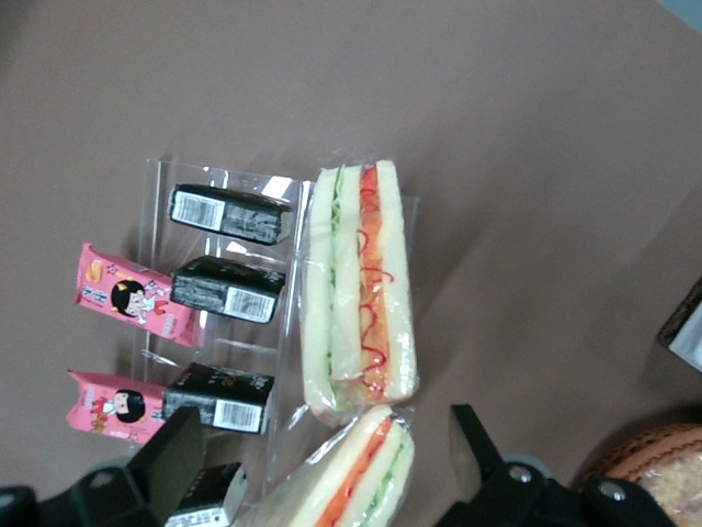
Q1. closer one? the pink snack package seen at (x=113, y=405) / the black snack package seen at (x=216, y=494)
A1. black snack package

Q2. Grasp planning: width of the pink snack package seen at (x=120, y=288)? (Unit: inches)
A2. 2.0

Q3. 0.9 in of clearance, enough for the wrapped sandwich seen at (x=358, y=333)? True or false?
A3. false

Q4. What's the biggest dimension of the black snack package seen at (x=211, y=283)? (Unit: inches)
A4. 2.9

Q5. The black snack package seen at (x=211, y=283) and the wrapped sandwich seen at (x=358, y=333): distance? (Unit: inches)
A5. 5.5

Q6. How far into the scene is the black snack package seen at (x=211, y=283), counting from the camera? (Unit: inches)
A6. 11.3

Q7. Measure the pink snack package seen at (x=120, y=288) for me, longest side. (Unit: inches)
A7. 4.4

